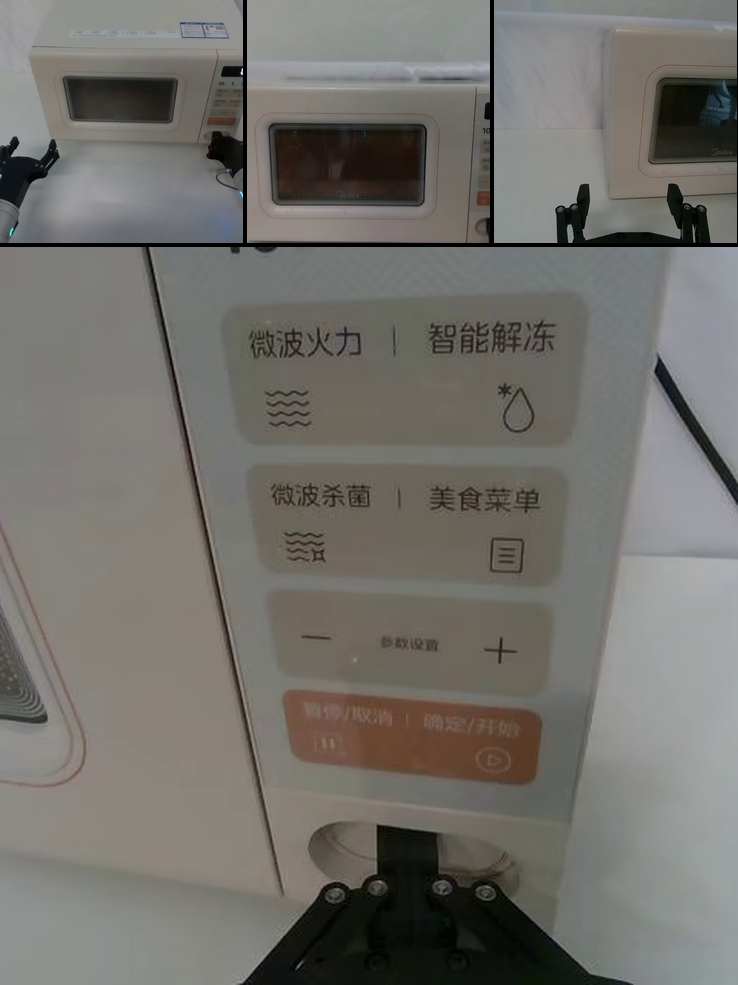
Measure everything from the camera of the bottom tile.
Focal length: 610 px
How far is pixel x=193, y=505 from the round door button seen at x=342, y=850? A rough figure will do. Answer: 11 cm
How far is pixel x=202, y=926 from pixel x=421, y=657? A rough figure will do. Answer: 14 cm
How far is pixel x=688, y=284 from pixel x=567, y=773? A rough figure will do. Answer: 32 cm
